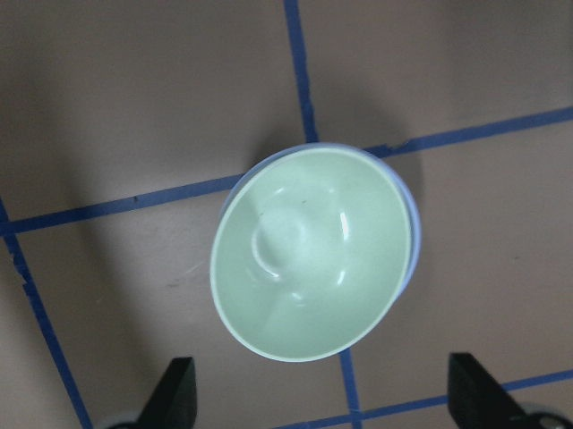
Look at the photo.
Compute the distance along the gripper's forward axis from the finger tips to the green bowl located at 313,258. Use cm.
16.1
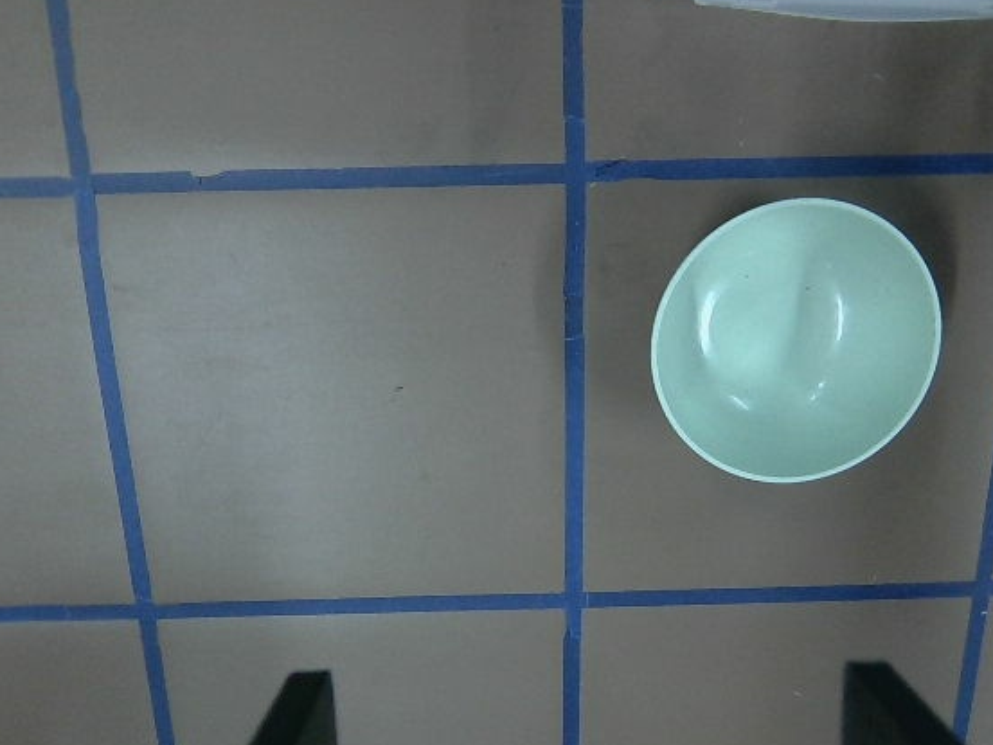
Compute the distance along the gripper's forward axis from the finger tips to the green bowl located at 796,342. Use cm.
28.9
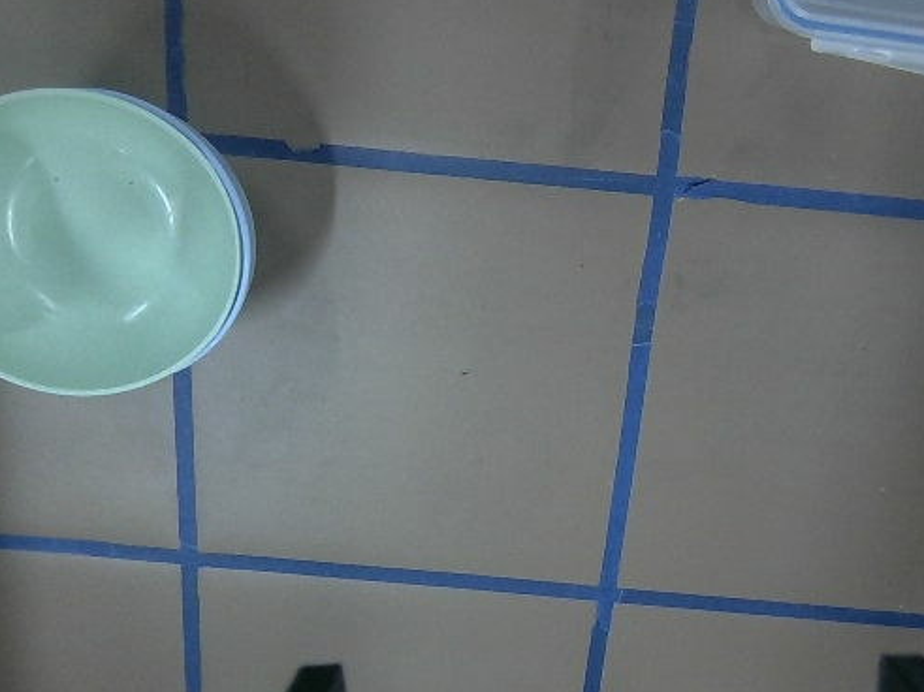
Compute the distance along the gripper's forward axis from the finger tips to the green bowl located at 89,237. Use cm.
28.5
